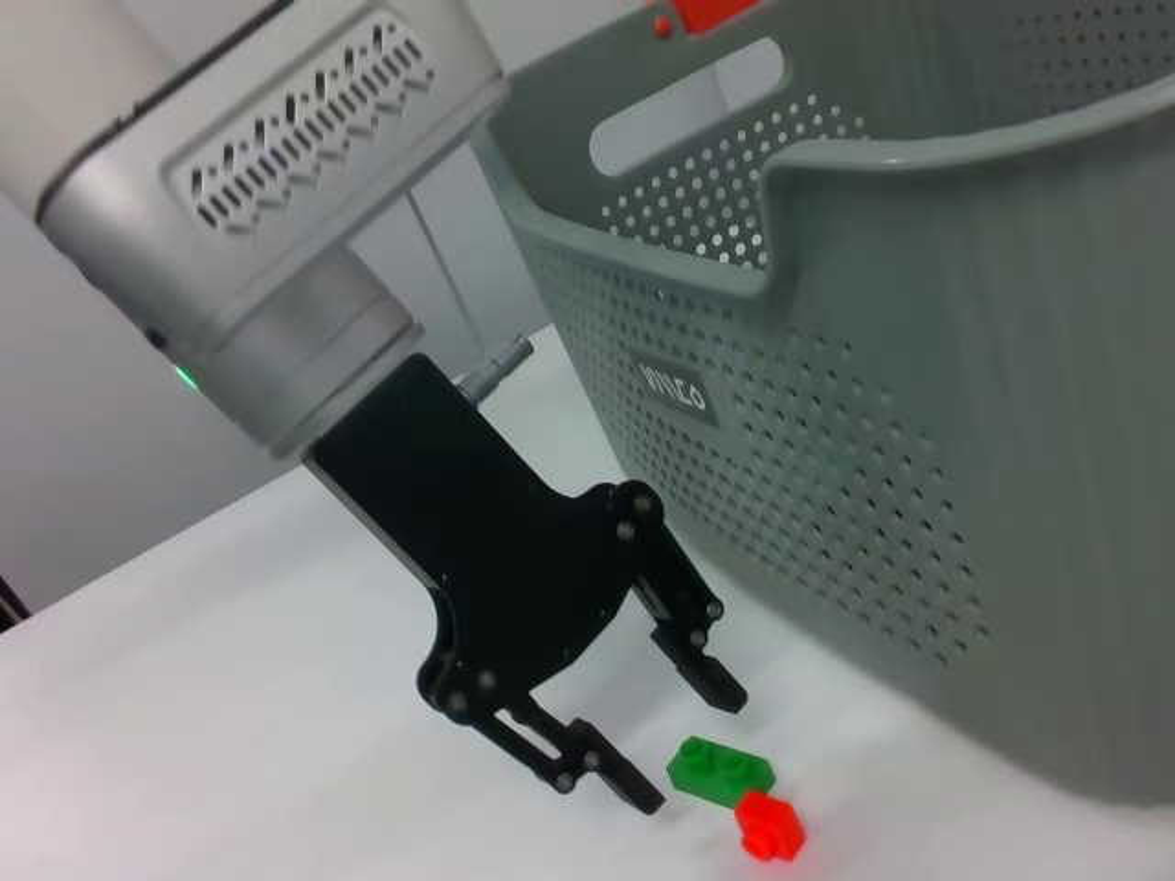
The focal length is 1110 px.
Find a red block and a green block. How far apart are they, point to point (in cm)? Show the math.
Red block: pixel (772, 828), depth ~ 32.5 cm
Green block: pixel (720, 760), depth ~ 35.6 cm
Difference across the image ~ 1.6 cm
Depth difference = 35.6 - 32.5 = 3.1 cm
Straight-line distance = sqrt(difference across the image**2 + depth difference**2) = sqrt(1.6**2 + 3.1**2) = 3.5 cm
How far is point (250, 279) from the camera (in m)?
0.25
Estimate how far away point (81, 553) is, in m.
0.83
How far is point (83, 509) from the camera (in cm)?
81.6
